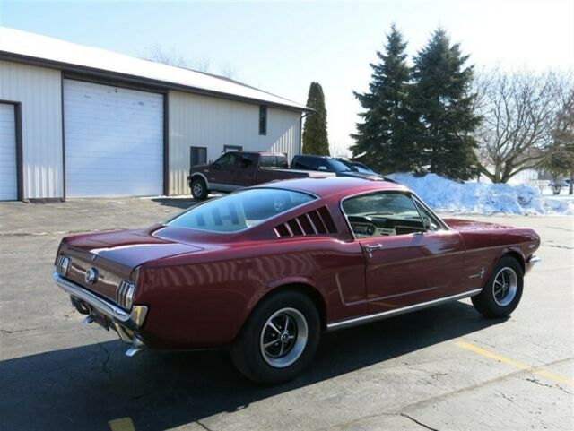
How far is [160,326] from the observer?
3.02 m

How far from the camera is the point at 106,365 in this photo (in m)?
3.90

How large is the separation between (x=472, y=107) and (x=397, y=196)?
26.5 metres

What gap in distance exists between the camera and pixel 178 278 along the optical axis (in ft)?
10.1

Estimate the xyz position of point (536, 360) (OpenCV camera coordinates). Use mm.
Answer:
(2208, 1285, 4215)

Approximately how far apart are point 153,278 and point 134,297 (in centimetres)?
17

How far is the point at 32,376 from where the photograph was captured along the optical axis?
3.64 m

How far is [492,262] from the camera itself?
5172 mm

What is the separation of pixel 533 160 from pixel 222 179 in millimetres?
22522

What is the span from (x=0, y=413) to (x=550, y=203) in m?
25.0

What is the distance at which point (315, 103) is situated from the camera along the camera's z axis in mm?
36031

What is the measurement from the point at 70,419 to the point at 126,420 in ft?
1.16

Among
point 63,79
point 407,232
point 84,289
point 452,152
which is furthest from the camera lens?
point 452,152

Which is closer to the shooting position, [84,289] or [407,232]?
[84,289]

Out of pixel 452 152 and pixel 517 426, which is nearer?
pixel 517 426

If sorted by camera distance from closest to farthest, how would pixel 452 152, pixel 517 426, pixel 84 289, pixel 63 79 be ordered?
1. pixel 517 426
2. pixel 84 289
3. pixel 63 79
4. pixel 452 152

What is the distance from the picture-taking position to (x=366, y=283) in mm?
4004

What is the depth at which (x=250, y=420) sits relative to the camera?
309cm

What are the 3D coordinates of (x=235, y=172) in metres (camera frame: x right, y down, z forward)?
(-1.80, -1.50, 16.66)

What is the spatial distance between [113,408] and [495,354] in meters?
3.26

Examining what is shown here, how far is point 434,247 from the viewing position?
180 inches

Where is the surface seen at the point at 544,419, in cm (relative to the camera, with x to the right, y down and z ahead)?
(173, 137, 319)
